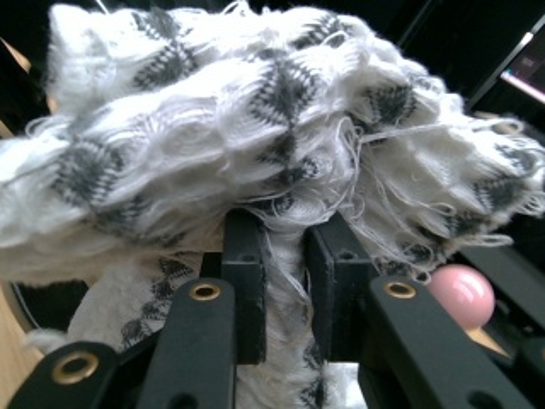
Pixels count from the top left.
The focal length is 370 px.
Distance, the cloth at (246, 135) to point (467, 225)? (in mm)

63 mm or so.

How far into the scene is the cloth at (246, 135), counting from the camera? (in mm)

It's 82 mm away.

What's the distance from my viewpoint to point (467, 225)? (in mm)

The depth is 99 mm.

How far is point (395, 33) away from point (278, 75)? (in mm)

Approximately 1911 mm.

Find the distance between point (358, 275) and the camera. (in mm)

It's 77 mm away.

